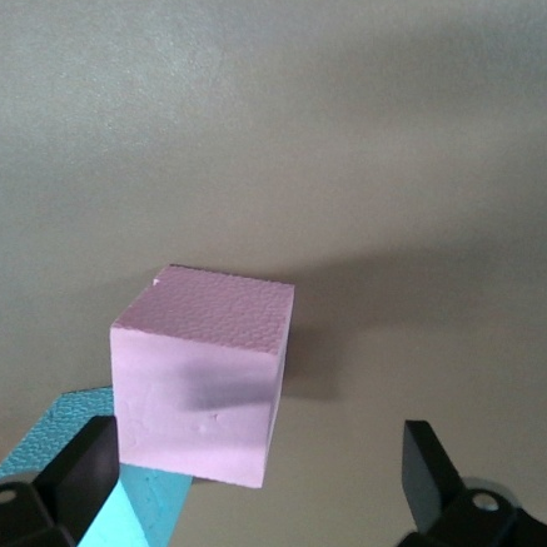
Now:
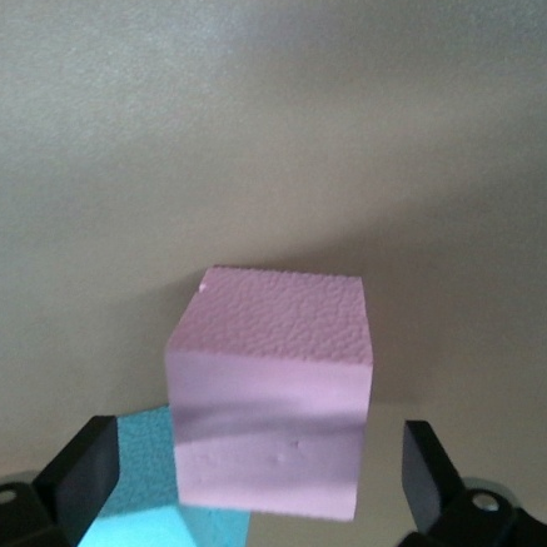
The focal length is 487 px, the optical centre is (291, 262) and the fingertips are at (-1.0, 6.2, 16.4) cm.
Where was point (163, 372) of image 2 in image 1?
[109, 347]
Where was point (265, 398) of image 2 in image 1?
[191, 376]
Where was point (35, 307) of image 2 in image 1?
[16, 287]
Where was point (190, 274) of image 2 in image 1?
[149, 270]
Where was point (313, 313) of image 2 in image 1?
[243, 310]
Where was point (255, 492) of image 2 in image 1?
[180, 456]
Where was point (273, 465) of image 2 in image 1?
[195, 433]
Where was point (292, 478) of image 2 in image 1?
[211, 446]
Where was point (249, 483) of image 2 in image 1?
[175, 448]
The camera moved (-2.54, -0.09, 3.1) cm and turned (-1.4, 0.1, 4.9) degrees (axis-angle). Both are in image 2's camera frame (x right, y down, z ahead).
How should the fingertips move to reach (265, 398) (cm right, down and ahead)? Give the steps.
In image 1: (191, 376)
Lens distortion: small
With the camera's turn undone = (191, 376) rotated by (1.4, -0.1, -4.9) degrees = (200, 372)
Disparity in x = 200 − 265 = -65 px
Pixels from centre = 200 − 291 = -91 px
Depth = (focal length × move right − pixels from centre × move ahead) ÷ disparity = (487 × (-2.54) − (-91) × 3.1) ÷ (-65) = (-1236.98 − (-282.1)) ÷ (-65) = -954.88 ÷ (-65) = 14.7 cm
Right of the camera = (x − centre x) × depth ÷ focal length = (265 − 291) × 14.7 ÷ 487 = -0.8 cm
Down from the camera = (y − centre y) × depth ÷ focal length = (398 − 262) × 14.7 ÷ 487 = 4.1 cm
Offset = (right, down, depth) − fingertips = (-0.8, 4.1, 14.7) − (-1.0, 6.2, 16.4) = (0.2, -2.1, -1.7) cm
Between the fingers? no
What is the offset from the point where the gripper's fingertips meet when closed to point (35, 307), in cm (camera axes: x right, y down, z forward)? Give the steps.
In image 1: (16, 287)
Lens distortion: small, but the point shifts too little to triangulate reliably
Depth ≈ 20.3 cm
Right of the camera = (x − centre x) × depth ÷ focal length = (35 − 291) × 20.3 ÷ 487 = -10.7 cm
Down from the camera = (y − centre y) × depth ÷ focal length = (307 − 262) × 20.3 ÷ 487 = 1.9 cm
Offset = (right, down, depth) − fingertips = (-10.7, 1.9, 20.3) − (-1.0, 6.2, 16.4) = (-9.7, -4.3, 3.9) cm
Between the fingers? no
